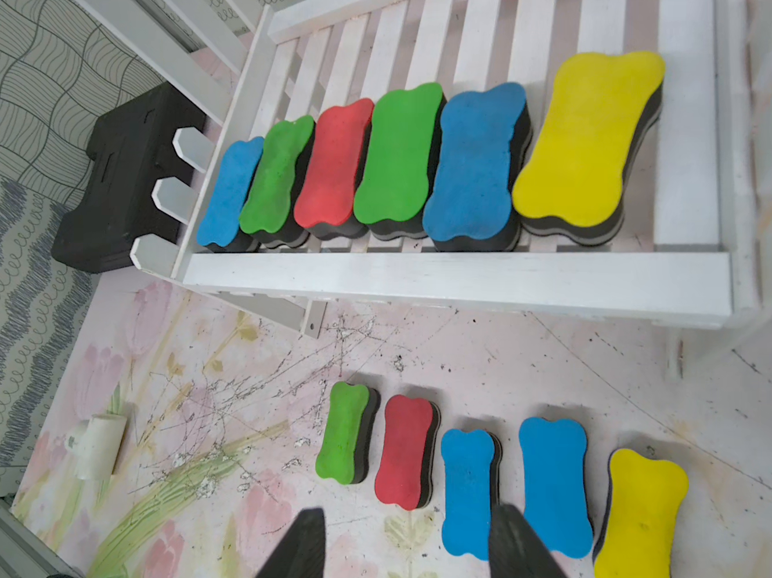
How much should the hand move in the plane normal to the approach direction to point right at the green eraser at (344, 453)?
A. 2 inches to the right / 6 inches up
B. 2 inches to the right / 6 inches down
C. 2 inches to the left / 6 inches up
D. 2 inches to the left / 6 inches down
D. 2 inches to the left / 6 inches down
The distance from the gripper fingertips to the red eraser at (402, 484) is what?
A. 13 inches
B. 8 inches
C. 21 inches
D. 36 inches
B. 8 inches
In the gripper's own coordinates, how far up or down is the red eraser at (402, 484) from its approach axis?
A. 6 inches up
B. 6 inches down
B. 6 inches down
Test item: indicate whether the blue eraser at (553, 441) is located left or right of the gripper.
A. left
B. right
B. right
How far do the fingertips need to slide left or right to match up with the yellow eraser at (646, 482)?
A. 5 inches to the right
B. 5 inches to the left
A. 5 inches to the right
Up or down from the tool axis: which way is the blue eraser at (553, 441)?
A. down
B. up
A. down
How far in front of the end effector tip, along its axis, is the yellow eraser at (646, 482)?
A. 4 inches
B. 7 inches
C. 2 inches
A. 4 inches
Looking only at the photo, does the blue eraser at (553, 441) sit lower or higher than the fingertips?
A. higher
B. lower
A. higher
